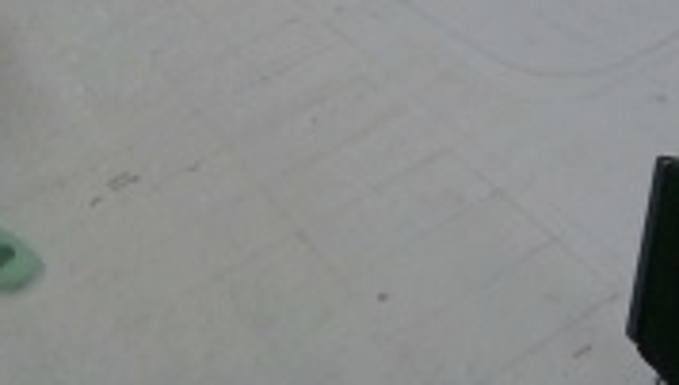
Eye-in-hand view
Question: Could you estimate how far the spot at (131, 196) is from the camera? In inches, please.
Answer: 9.0 inches.

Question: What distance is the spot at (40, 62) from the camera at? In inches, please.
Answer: About 10.8 inches from the camera.

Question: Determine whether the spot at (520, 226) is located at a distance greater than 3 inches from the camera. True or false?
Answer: true

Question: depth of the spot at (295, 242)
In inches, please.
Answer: It's roughly 8.5 inches from the lens.

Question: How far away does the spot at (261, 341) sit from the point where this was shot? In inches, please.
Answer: It's 7.7 inches away.

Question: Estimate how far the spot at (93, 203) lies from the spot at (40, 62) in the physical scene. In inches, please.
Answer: About 2.9 inches apart.

